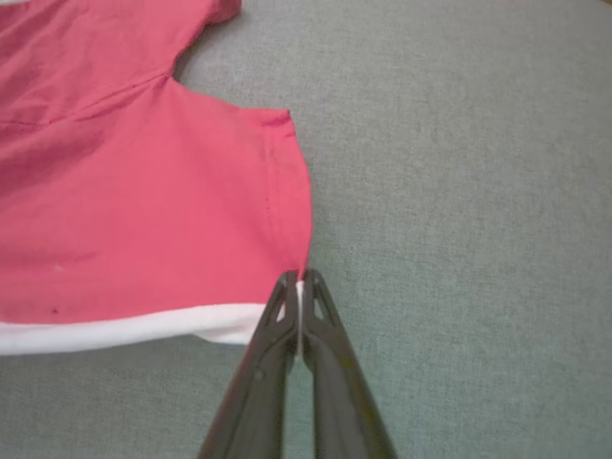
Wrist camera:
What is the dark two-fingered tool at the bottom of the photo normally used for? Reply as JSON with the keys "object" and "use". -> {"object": "gripper", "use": "grasping and moving things"}
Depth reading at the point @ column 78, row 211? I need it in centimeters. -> 18.7 centimetres
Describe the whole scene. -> A pinkish-red piece of fabric with a white band along its lower edge lies on a plain grey-green surface, running out of view on the left. A dark two-fingered gripper reaches in from the bottom, with its tips at the lower right corner of the fabric. The right side of the surface is empty.
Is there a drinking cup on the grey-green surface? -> No, there is no cup in view.
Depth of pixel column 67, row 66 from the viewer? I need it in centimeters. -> 23.1 centimetres
